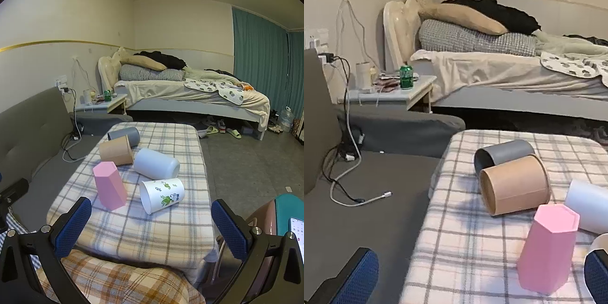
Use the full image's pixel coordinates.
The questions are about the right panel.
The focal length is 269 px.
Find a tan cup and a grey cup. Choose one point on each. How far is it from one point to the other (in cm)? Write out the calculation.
Tan cup: at (515, 184), depth: about 38.9 cm
Grey cup: at (503, 154), depth: about 46.7 cm
Offset in the image plane: about 5.1 cm
Depth offset = 46.7 - 38.9 = 7.8 cm
Straight-line distance = sqrt(offset in the image plane^2 + depth offset^2) = sqrt(5.1^2 + 7.8^2) = 9.3 cm
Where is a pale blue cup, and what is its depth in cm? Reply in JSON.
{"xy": [599, 205], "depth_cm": 35.8}
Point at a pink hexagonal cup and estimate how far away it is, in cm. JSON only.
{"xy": [549, 248], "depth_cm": 26.8}
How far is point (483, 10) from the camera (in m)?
1.688
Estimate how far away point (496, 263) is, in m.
0.341
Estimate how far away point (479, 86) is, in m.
1.638
